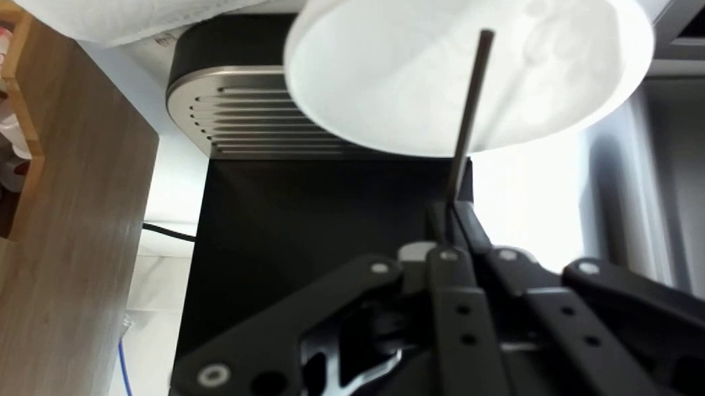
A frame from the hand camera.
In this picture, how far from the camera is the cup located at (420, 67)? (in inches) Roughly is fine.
7 inches
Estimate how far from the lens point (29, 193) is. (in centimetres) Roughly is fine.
28 centimetres
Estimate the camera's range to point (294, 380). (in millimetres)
88 millimetres
